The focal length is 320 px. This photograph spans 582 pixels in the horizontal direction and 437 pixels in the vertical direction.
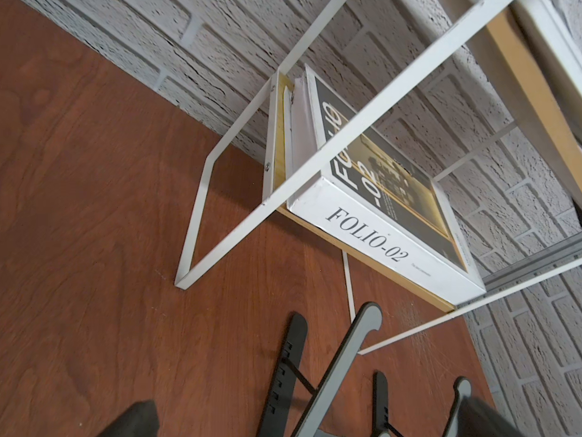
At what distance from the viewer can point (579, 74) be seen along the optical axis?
0.165 meters

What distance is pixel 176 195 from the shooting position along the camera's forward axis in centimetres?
40.5

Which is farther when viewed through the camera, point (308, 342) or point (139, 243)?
point (308, 342)

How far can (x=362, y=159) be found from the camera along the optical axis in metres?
0.305

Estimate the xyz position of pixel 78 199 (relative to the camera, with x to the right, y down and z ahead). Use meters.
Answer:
(-0.208, -0.017, 0.325)

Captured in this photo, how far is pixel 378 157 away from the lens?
1.133 ft

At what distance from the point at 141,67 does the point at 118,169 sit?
0.188 meters

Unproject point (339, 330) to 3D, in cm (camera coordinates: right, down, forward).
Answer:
(7.4, 15.9, 47.0)

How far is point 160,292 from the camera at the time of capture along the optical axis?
0.328 meters

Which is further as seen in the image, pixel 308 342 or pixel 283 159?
pixel 308 342

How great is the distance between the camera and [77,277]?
28.8 cm

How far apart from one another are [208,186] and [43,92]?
0.194 m

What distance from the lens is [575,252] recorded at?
2.341ft

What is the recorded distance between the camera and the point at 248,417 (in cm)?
31.6

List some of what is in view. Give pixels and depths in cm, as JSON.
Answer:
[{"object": "big book", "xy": [382, 233], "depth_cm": 27.3}]

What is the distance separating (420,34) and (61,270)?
502 millimetres

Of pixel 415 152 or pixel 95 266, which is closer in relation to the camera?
pixel 95 266

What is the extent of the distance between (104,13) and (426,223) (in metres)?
0.474
